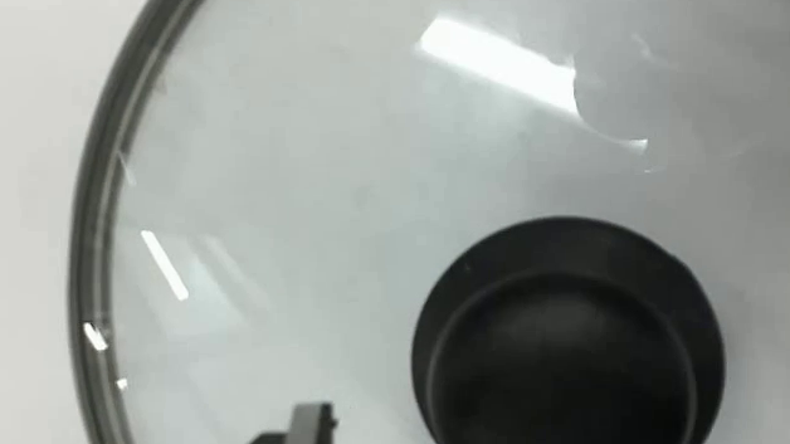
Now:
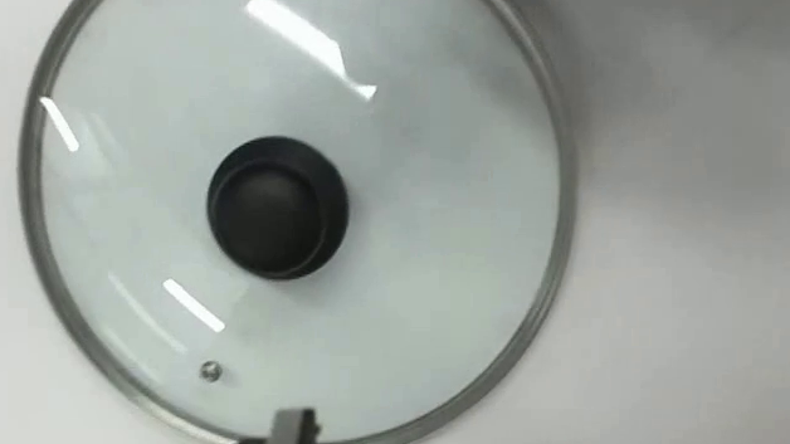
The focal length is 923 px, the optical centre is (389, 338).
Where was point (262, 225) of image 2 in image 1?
[540, 410]
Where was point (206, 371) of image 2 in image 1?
out of view
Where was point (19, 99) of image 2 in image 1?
[77, 222]
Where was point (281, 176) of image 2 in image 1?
[576, 300]
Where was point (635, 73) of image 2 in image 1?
out of view
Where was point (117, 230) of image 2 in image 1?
[255, 427]
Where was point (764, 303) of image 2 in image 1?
out of view
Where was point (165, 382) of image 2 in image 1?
out of view
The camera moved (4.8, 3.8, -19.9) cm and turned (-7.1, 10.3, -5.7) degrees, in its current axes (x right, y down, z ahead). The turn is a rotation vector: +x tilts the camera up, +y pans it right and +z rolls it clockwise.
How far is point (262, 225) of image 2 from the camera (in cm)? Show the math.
Same point in image 1: (540, 410)
Lens distortion: small
Without the rotation = (540, 410) rotated by (7.1, -10.3, 5.7) degrees = (371, 301)
Shift in x = 371 - 262 = 109 px
Pixels from centre = 371 - 389 = -18 px
Depth = (focal length × move right - pixels from centre × move ahead) / shift = (923 × 4.8 - (-18) × (-19.9)) / 109 = (4430.4 - 358.2) / 109 = 4072.2 / 109 = 37.4 cm
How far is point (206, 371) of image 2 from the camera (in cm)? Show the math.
Same point in image 1: out of view, so can't triangulate
Depth by eye ≈ 44.9 cm
